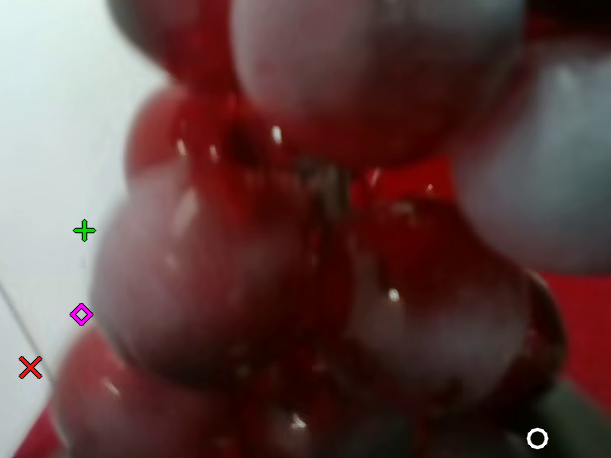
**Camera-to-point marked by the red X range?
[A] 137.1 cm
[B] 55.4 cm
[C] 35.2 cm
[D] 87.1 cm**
B

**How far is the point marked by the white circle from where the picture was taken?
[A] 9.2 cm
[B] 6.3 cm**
A

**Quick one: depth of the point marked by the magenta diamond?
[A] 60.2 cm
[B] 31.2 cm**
A

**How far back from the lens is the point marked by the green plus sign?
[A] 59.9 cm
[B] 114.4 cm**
A

